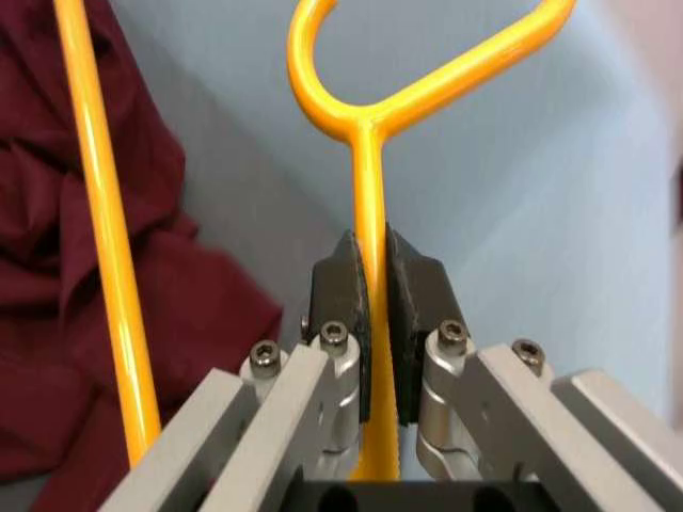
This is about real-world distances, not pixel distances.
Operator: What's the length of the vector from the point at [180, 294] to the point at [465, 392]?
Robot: 26.2 centimetres
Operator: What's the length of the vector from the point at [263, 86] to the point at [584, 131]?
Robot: 38.3 centimetres
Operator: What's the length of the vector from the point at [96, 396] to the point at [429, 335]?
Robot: 23.9 centimetres
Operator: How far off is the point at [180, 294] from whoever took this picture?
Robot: 28.6 centimetres
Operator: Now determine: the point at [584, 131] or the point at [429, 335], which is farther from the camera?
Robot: the point at [584, 131]
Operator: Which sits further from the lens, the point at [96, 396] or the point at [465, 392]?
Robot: the point at [96, 396]
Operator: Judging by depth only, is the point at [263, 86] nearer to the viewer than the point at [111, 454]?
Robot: nope
